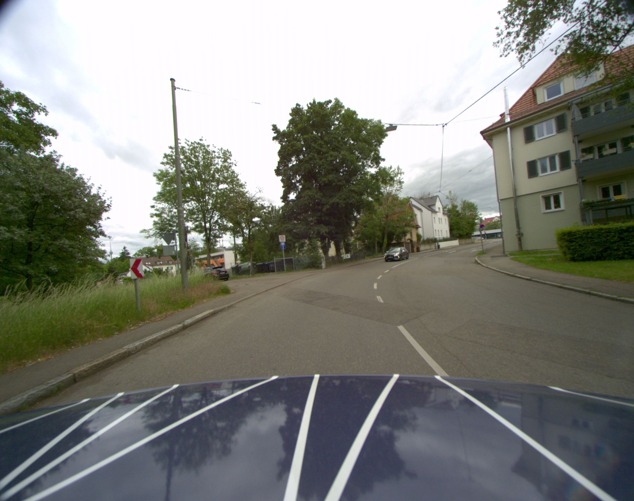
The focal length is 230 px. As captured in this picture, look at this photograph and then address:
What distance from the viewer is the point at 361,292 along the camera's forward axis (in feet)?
30.7

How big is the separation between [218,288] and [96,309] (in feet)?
15.1

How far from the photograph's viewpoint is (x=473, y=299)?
7.59 metres

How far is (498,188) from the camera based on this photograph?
21064 mm

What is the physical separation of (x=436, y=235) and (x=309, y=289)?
51.8 meters

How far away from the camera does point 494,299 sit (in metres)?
7.35

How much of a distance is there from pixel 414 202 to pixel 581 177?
40.5 meters

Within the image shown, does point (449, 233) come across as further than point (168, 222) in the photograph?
Yes

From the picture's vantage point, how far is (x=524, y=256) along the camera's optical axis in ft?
59.9

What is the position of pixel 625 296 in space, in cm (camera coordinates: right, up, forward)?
(846, -128, 637)

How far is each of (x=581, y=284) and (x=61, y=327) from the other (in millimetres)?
14421

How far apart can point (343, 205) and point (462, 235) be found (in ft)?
184

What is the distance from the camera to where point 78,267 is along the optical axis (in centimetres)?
1117

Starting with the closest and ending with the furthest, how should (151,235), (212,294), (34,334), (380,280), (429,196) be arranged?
(34,334) → (212,294) → (380,280) → (151,235) → (429,196)

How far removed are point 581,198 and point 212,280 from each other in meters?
24.5

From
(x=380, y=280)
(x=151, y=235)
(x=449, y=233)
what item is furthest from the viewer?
(x=449, y=233)

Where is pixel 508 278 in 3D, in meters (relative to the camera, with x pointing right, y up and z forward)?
(9.04, -1.34, 11.01)

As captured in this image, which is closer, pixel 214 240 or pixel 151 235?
pixel 214 240

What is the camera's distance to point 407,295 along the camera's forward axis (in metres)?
8.58

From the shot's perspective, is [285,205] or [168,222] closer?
[285,205]

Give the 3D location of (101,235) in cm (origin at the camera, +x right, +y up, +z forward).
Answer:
(-1010, 69, 1107)

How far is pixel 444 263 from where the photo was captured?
2024 centimetres

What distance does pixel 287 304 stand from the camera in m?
7.62
